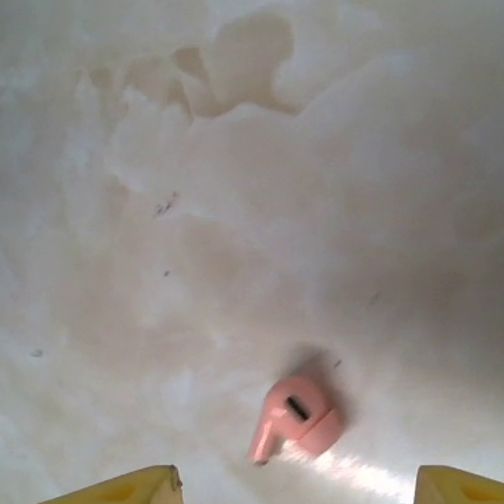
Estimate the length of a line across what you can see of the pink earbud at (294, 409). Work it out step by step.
Real size ≈ 1.9 cm
Edge pixels: (290, 376), (299, 449)
Apparent size = √((299 - 290)² + (449 - 376)²) = 74 px
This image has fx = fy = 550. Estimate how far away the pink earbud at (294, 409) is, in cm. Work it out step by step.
Distance from the camera = focal length · real size / apparent size = 550 · 1.9 / 74 = 14.1 cm
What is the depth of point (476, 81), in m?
0.12
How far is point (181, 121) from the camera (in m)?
0.16
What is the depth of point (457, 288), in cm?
12.7
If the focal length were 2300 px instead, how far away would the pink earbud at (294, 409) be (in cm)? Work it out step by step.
Distance from the camera = focal length · real size / apparent size = 2300 · 1.9 / 74 = 59.1 cm
